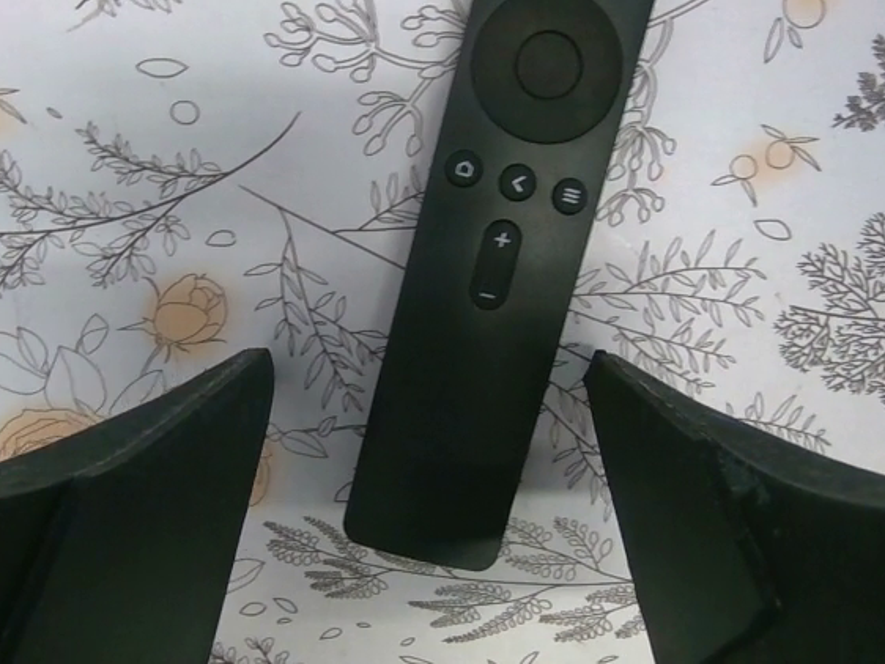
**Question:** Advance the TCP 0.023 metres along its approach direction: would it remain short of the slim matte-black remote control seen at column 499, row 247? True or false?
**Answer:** false

